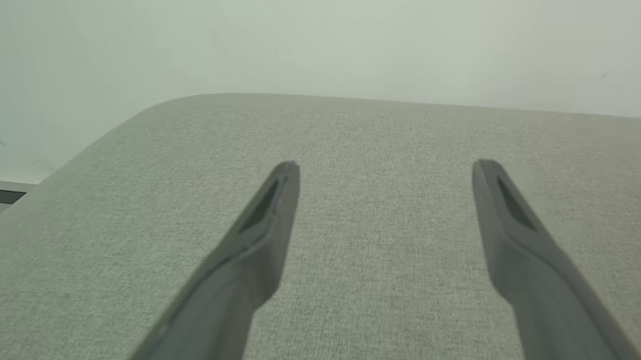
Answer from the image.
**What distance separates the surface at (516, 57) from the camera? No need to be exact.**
23 inches.

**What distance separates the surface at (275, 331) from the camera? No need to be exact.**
9 inches.

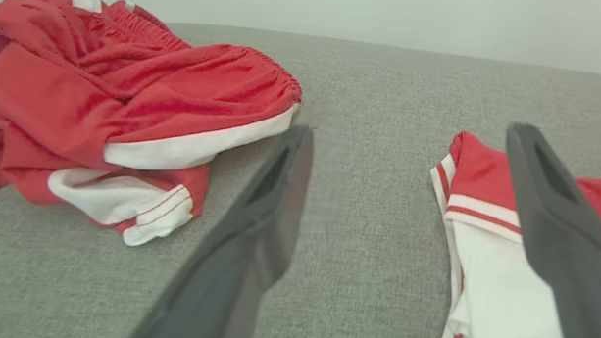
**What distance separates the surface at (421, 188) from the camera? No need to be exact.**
11 inches.

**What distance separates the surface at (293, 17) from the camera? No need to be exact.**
25 inches.

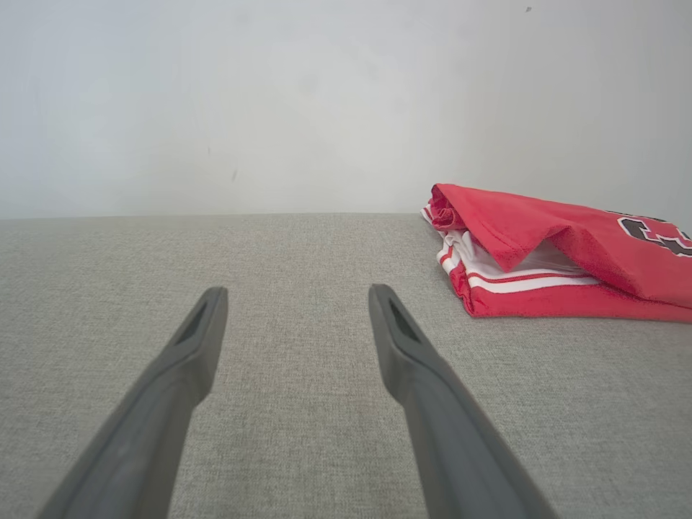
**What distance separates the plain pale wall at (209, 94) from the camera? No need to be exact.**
19 inches.

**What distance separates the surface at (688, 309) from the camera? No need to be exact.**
10 inches.

